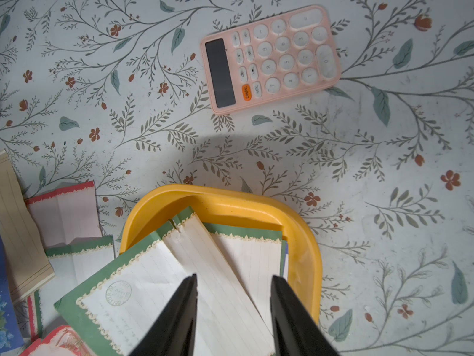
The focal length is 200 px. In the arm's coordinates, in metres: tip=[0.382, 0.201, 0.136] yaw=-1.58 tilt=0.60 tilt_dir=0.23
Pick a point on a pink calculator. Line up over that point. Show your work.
Pink calculator: pixel (268, 58)
Spot straight below the gripper: (256, 241)
Offset right in the picture ≈ 0.014 m
Offset up in the picture ≈ 0.180 m
Picture right, in the arm's axes = (cos(yaw), sin(yaw)) = (cos(-1.58), sin(-1.58)) = (-0.009, -1.000)
Picture up, in the arm's axes = (-sin(yaw), cos(yaw)) = (1.000, -0.009)
Move = offset right · picture right + offset up · picture up = 0.014 · (-0.009, -1.000) + 0.180 · (1.000, -0.009) = (0.180, -0.016) m
Target = tip + move = (0.382, 0.201) + (0.180, -0.016) = (0.562, 0.185) m
Distance to move = √(0.180² + (-0.016)²) = 0.181 m
Already lined up (within 0.02 m)? 0.181 ≥ 0.02, so no
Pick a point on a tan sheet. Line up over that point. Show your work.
Tan sheet: pixel (6, 222)
Spot straight below the gripper: (256, 241)
Offset right in the picture ≈ -0.319 m
Offset up in the picture ≈ 0.010 m
Picture right, in the arm's axes = (cos(yaw), sin(yaw)) = (cos(-1.58), sin(-1.58)) = (-0.009, -1.000)
Picture up, in the arm's axes = (-sin(yaw), cos(yaw)) = (1.000, -0.009)
Move = offset right · picture right + offset up · picture up = -0.319 · (-0.009, -1.000) + 0.010 · (1.000, -0.009) = (0.013, 0.319) m
Target = tip + move = (0.382, 0.201) + (0.013, 0.319) = (0.395, 0.520) m
Distance to move = √(0.013² + 0.319²) = 0.319 m
Already lined up (within 0.02 m)? 0.319 ≥ 0.02, so no
